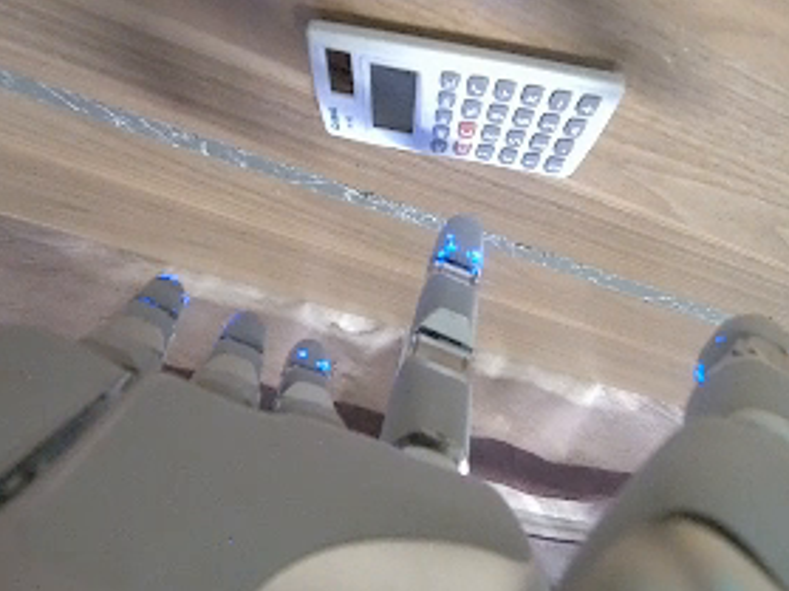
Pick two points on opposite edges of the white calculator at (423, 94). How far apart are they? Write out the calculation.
True span ≈ 8.5 cm
Opposite edges: (314, 75), (603, 128)
Span in the image = sqrt((603 - 314)^2 + (128 - 75)^2) = 294 px
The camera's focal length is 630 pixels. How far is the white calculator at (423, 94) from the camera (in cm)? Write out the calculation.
Depth = focal length * true span / span in the image = 630 * 8.5 / 294 = 18.2 cm
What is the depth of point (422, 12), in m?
0.164
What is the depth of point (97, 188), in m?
0.356
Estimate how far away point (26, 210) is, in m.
0.437
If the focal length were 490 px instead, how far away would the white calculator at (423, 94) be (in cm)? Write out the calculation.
Depth = focal length * true span / span in the image = 490 * 8.5 / 294 = 14.2 cm
